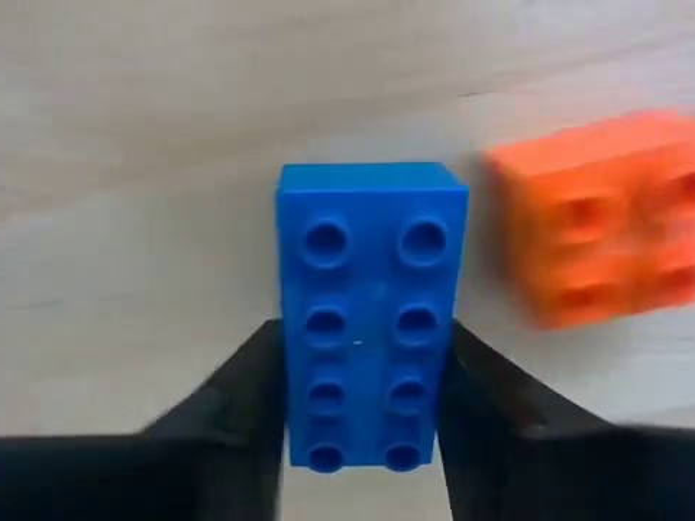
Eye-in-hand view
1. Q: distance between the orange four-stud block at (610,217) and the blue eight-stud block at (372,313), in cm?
About 4.5 centimetres
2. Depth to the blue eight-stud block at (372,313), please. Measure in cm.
About 8.5 centimetres
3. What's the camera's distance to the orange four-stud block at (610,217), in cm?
About 8.6 centimetres
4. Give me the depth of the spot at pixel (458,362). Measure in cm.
About 8.4 centimetres
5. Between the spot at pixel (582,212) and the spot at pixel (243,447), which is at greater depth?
The spot at pixel (582,212)
